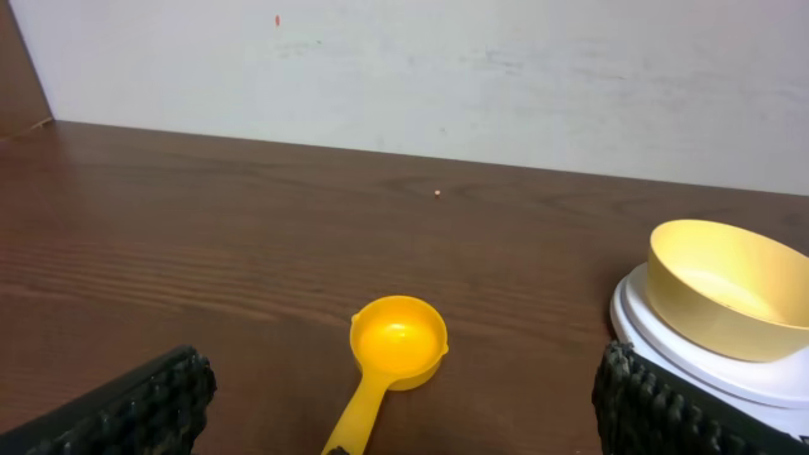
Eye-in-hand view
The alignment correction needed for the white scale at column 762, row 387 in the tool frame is 227 mm to the right and 133 mm down.
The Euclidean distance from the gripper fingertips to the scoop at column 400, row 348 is 204 mm.
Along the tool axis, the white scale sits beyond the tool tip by 118 mm.
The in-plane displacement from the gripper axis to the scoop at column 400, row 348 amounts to 5 mm to the left and 133 mm down.
